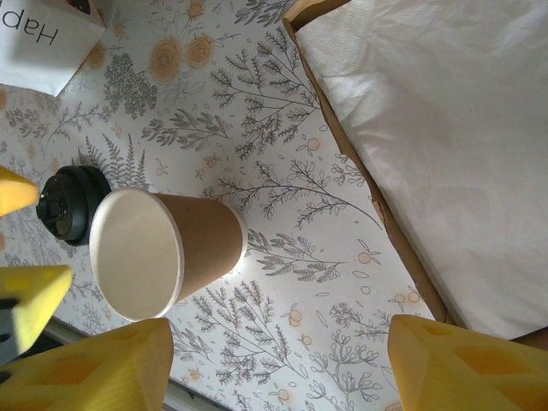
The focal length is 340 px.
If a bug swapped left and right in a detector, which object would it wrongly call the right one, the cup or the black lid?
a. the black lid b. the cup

a.

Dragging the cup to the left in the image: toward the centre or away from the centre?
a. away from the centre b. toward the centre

a.

